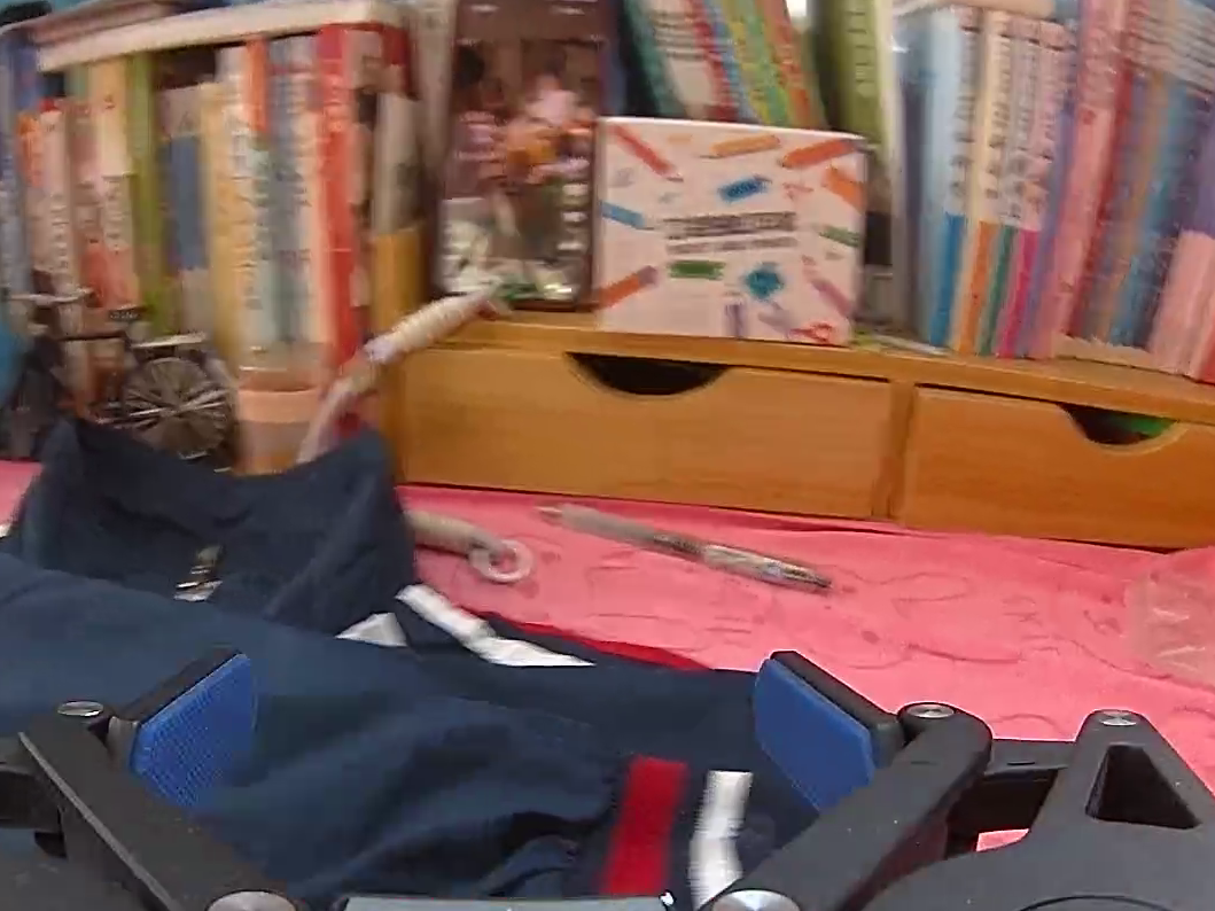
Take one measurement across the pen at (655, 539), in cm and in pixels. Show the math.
Physical span ≈ 13.8 cm
Opposite edges: (539, 509), (830, 585)
Span in pixels = √((830 - 539)² + (585 - 509)²) = 301 px
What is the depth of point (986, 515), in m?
0.375
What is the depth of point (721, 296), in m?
0.367
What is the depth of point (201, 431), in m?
0.457
